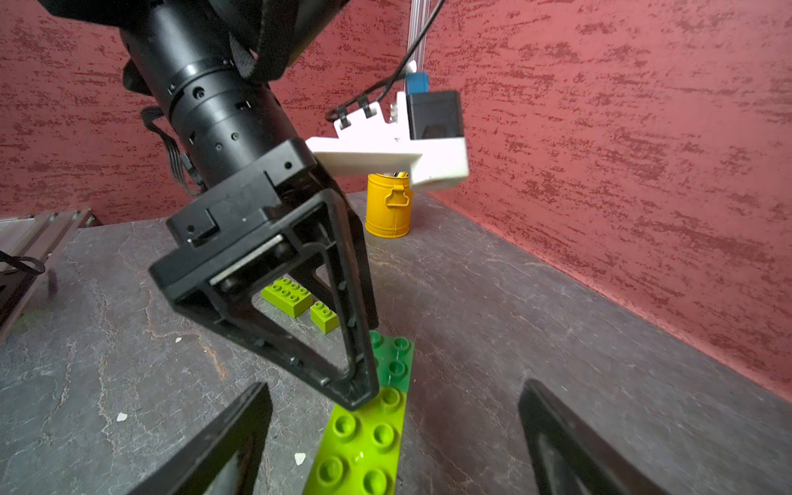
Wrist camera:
Prompt: Is the gap between the gripper fingertips and the lime oblong brick at (284, 294) at most 20 centimetres, measured in a straight line? Yes or no?
Response: No

Prompt: Looking at this shot, is the lime square brick at (323, 318) on the right side of the fingertips? Yes or no?
Response: No

Prompt: Would the fingertips stop short of being level with the lime square brick at (323, 318) if the gripper moved 10 centimetres the way it points? Yes or no?
Response: Yes

